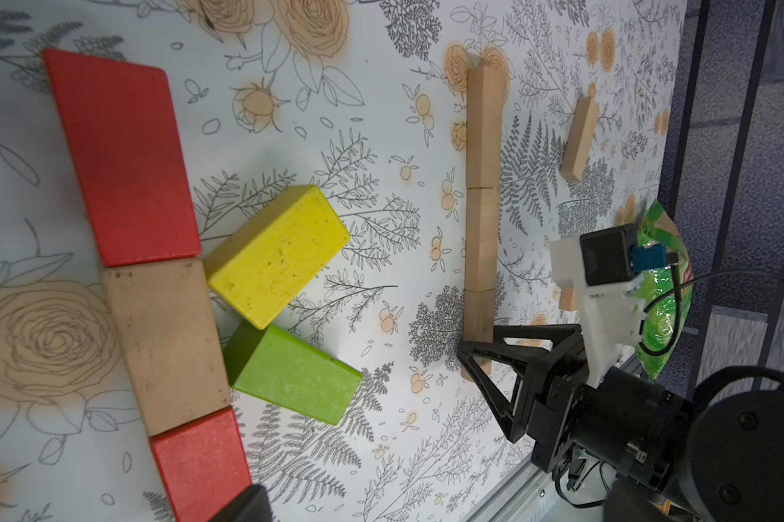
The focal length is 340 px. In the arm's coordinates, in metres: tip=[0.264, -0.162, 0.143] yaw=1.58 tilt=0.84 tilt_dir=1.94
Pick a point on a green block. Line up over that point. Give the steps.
Green block: pixel (278, 368)
Going straight down, the gripper lands at: (284, 389)
Offset right in the image ≈ -0.002 m
Offset up in the image ≈ 0.010 m
Image right, in the arm's axes = (cos(yaw), sin(yaw)) = (cos(1.58), sin(1.58)) = (-0.009, 1.000)
Image up, in the arm's axes = (-sin(yaw), cos(yaw)) = (-1.000, -0.009)
Move = offset right × image right + offset up × image up = -0.002 × (-0.009, 1.000) + 0.010 × (-1.000, -0.009) = (-0.010, -0.002) m
Goal = tip + move = (0.264, -0.162) + (-0.010, -0.002) = (0.254, -0.164) m
Length of the move = √((-0.010)² + (-0.002)²) = 0.010 m
Lined up before moving (within 0.02 m)? 0.010 < 0.02, so yes
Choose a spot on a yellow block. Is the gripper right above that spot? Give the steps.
Yellow block: pixel (261, 266)
Going straight down, the gripper lands at: (284, 389)
Offset right in the image ≈ -0.007 m
Offset up in the image ≈ 0.054 m
Image right, in the arm's axes = (cos(yaw), sin(yaw)) = (cos(1.58), sin(1.58)) = (-0.009, 1.000)
Image up, in the arm's axes = (-sin(yaw), cos(yaw)) = (-1.000, -0.009)
Move = offset right × image right + offset up × image up = -0.007 × (-0.009, 1.000) + 0.054 × (-1.000, -0.009) = (-0.054, -0.007) m
Goal = tip + move = (0.264, -0.162) + (-0.054, -0.007) = (0.210, -0.169) m
Length of the move = √((-0.054)² + (-0.007)²) = 0.054 m
Lined up (within 0.02 m)? 0.054 ≥ 0.02, so no
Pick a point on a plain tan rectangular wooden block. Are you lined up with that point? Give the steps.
Plain tan rectangular wooden block: pixel (159, 304)
Going straight down, the gripper lands at: (284, 389)
Offset right in the image ≈ -0.042 m
Offset up in the image ≈ 0.044 m
Image right, in the arm's axes = (cos(yaw), sin(yaw)) = (cos(1.58), sin(1.58)) = (-0.009, 1.000)
Image up, in the arm's axes = (-sin(yaw), cos(yaw)) = (-1.000, -0.009)
Move = offset right × image right + offset up × image up = -0.042 × (-0.009, 1.000) + 0.044 × (-1.000, -0.009) = (-0.044, -0.042) m
Goal = tip + move = (0.264, -0.162) + (-0.044, -0.042) = (0.220, -0.204) m
Length of the move = √((-0.044)² + (-0.042)²) = 0.061 m
Lined up (within 0.02 m)? 0.061 ≥ 0.02, so no
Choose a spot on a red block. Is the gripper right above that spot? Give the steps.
Red block: pixel (111, 96)
Going straight down, the gripper lands at: (284, 389)
Offset right in the image ≈ -0.045 m
Offset up in the image ≈ 0.106 m
Image right, in the arm's axes = (cos(yaw), sin(yaw)) = (cos(1.58), sin(1.58)) = (-0.009, 1.000)
Image up, in the arm's axes = (-sin(yaw), cos(yaw)) = (-1.000, -0.009)
Move = offset right × image right + offset up × image up = -0.045 × (-0.009, 1.000) + 0.106 × (-1.000, -0.009) = (-0.106, -0.046) m
Goal = tip + move = (0.264, -0.162) + (-0.106, -0.046) = (0.158, -0.208) m
Length of the move = √((-0.106)² + (-0.046)²) = 0.116 m
Lined up (within 0.02 m)? 0.116 ≥ 0.02, so no
